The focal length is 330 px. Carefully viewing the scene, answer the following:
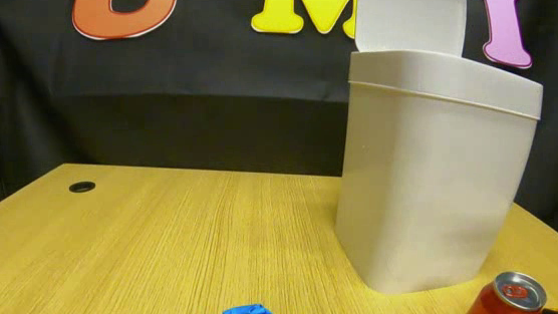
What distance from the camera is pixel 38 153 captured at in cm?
63.0

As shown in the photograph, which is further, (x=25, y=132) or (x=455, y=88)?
(x=25, y=132)

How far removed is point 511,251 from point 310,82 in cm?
51.9

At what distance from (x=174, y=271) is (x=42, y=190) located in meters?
0.379

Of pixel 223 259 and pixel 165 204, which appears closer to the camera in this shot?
pixel 223 259

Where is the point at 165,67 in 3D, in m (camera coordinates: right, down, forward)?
(-0.235, -0.220, 0.627)

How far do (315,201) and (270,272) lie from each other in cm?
24.1

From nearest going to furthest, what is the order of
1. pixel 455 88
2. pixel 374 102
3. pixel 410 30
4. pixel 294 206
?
pixel 455 88, pixel 374 102, pixel 410 30, pixel 294 206

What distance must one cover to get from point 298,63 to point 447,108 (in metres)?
0.450

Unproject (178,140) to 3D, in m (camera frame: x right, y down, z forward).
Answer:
(-0.214, -0.042, 0.662)

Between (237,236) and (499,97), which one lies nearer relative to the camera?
(499,97)

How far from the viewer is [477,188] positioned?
0.274m

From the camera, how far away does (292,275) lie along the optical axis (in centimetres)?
32.7

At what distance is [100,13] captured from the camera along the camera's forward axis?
0.581m

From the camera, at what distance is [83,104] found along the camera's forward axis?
0.616 metres

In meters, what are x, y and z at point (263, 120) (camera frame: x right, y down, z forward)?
(-0.031, -0.085, 0.657)

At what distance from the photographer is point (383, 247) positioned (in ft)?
0.982

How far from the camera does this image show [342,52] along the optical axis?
65.6 centimetres

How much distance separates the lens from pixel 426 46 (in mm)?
410

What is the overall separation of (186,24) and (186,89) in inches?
6.59

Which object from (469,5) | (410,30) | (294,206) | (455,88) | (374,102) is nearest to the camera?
(455,88)

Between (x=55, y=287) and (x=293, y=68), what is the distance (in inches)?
23.60

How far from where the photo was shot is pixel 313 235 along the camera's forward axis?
1.400 feet
